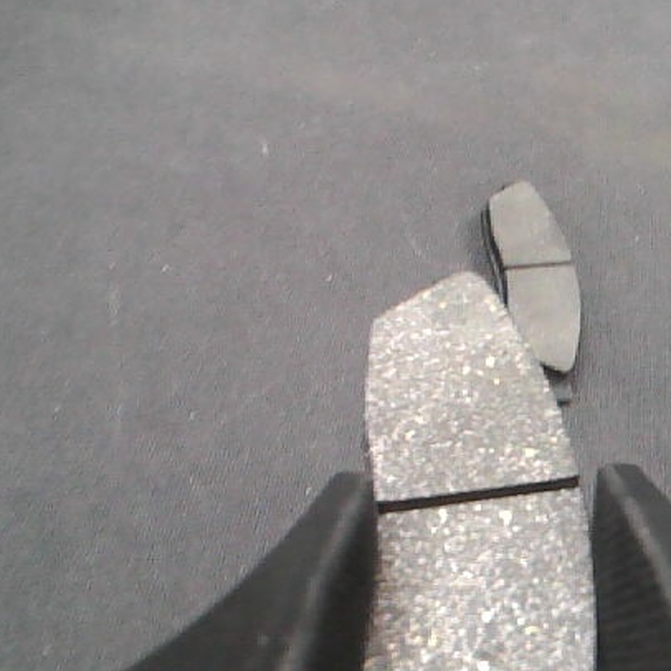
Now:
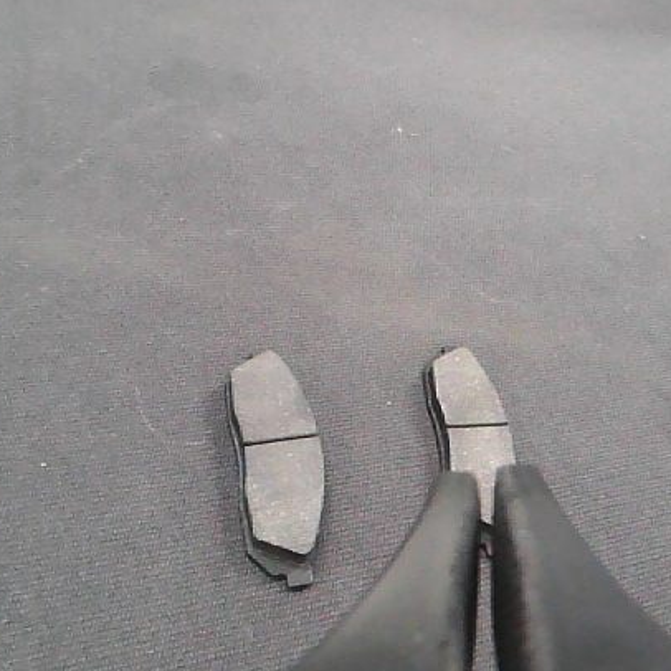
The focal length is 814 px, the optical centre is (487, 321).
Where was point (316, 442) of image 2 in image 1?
[571, 269]
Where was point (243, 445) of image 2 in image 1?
[503, 269]
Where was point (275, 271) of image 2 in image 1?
[522, 106]
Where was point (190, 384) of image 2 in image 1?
[450, 212]
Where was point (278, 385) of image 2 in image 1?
[533, 214]
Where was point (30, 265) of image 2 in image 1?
[303, 98]
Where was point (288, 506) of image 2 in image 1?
[548, 327]
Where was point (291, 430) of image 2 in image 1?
[547, 257]
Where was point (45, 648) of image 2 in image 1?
[344, 434]
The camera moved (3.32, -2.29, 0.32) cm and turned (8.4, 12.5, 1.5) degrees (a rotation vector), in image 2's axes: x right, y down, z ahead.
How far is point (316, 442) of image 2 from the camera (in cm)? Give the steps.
Same point in image 1: (571, 269)
Lens distortion: small
Corrected for the turn = (571, 269) rotated by (-8.4, -12.5, -1.5) degrees = (393, 389)
Parallax in x = 393 - 316 = 77 px
Pixels from centre = 393 - 487 = -94 px
Depth = (focal length * move right - pixels from centre * move ahead) / parallax = (814 * 3.32 - (-94) * 0.32) / 77 = (2702.48 - (-30.08)) / 77 = 2732.56 / 77 = 35.5 cm
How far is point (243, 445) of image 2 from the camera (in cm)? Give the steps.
Same point in image 1: (503, 269)
Lens distortion: small
Corrected for the turn = (503, 269) rotated by (-8.4, -12.5, -1.5) degrees = (323, 391)
Parallax in x = 323 - 243 = 80 px
Pixels from centre = 323 - 487 = -164 px
Depth = (focal length * move right - pixels from centre * move ahead) / parallax = (814 * 3.32 - (-164) * 0.32) / 80 = (2702.48 - (-52.48)) / 80 = 2754.96 / 80 = 34.4 cm
